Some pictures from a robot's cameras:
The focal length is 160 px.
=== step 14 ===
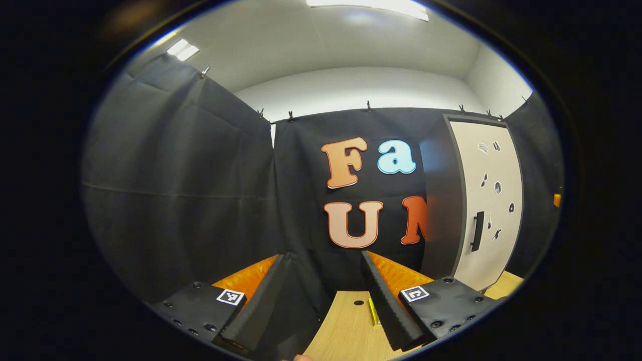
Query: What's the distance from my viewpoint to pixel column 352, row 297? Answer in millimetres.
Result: Its depth is about 732 mm.
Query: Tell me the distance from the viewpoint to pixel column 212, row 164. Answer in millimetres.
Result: 532 mm or so.
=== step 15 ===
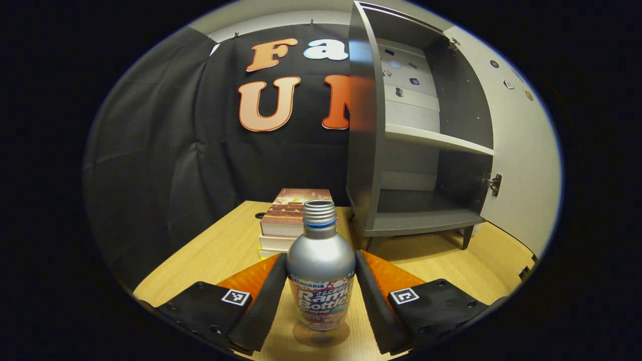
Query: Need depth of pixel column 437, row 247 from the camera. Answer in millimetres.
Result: It's about 373 mm away.
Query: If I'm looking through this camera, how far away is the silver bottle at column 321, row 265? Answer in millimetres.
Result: Looks like 108 mm.
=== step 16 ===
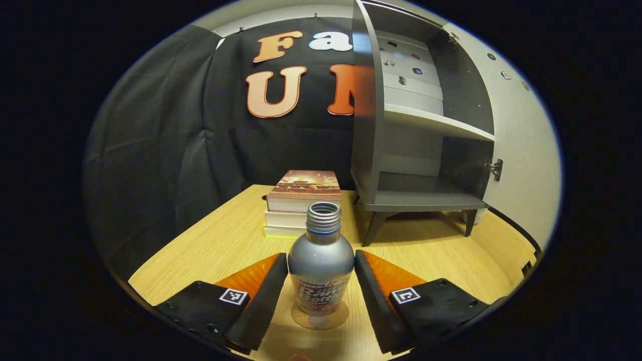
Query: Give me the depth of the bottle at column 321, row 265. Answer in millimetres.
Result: It's 110 mm away.
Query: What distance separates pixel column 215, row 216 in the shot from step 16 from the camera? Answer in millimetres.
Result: 455 mm or so.
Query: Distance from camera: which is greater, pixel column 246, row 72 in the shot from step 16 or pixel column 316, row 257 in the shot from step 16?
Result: That would be pixel column 246, row 72 in the shot from step 16.
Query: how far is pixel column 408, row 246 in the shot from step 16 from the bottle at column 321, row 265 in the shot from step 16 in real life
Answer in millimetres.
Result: Close to 350 mm.
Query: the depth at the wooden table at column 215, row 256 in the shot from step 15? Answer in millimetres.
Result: Around 326 mm.
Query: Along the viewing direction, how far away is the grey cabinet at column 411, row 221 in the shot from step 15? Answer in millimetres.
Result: It's about 314 mm away.
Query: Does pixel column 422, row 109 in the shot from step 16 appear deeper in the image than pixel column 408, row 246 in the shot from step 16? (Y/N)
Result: Y
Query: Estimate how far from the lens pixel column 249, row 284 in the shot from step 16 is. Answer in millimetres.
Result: 82 mm from the camera.
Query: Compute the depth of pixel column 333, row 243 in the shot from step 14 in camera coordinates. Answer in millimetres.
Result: Maybe 939 mm.
